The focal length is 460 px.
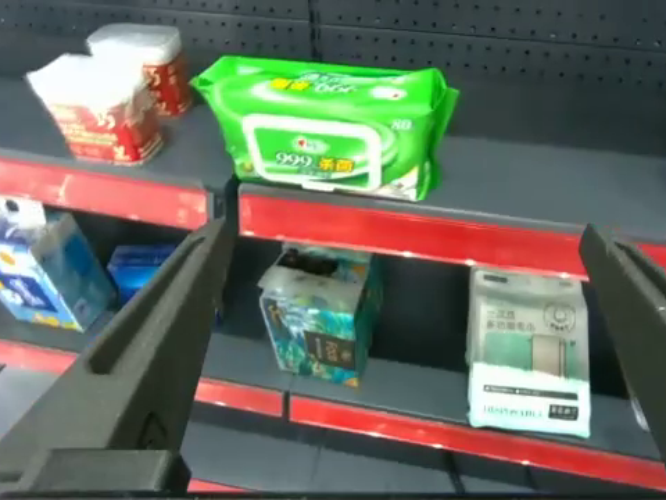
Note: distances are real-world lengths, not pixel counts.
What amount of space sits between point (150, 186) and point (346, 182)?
0.601 ft

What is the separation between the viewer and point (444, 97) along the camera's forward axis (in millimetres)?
354

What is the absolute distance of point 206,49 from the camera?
2.116 feet

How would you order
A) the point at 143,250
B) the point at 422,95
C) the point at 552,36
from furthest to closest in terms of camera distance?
the point at 143,250, the point at 552,36, the point at 422,95

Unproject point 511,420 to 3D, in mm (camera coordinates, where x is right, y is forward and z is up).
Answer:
(252, 623, -240)

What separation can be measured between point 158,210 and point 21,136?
0.178 m

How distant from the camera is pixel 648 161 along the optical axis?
1.466ft

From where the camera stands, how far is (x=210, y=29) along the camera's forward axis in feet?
2.058

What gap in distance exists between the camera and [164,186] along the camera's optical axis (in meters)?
0.436

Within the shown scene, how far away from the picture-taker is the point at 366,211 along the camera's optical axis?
0.404m

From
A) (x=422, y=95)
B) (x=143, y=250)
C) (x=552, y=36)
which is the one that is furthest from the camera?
(x=143, y=250)

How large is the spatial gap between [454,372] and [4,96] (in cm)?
68.9

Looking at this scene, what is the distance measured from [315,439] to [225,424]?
20.0 cm

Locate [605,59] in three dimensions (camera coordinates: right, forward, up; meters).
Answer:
(0.329, 0.526, 0.230)

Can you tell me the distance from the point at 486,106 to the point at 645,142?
0.584ft

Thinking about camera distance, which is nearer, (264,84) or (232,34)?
(264,84)

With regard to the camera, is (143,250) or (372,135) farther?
(143,250)

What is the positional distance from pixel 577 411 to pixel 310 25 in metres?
0.635

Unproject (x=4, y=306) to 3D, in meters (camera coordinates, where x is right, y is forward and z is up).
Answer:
(-0.544, 0.816, -0.094)

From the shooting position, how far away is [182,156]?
461 millimetres

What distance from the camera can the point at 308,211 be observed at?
1.353ft

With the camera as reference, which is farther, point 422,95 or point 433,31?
point 433,31

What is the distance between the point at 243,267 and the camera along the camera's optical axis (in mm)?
852
